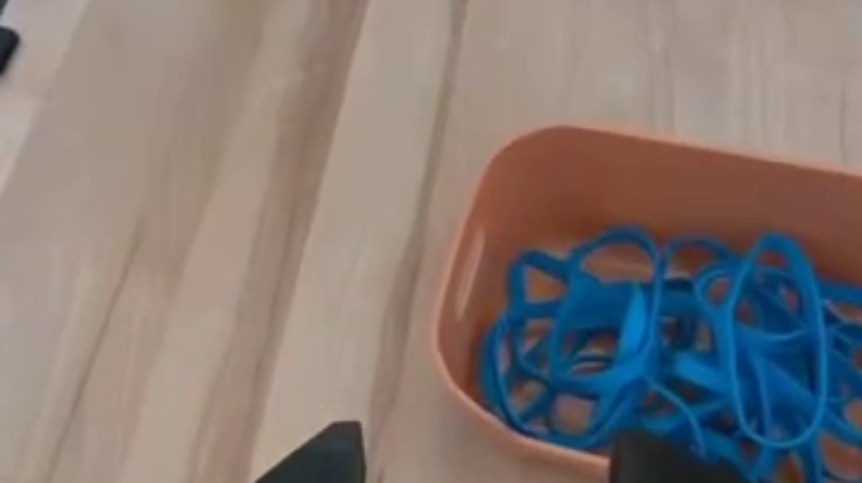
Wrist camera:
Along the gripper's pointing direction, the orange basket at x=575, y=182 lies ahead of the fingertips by 169 mm.
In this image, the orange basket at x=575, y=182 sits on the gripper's right.
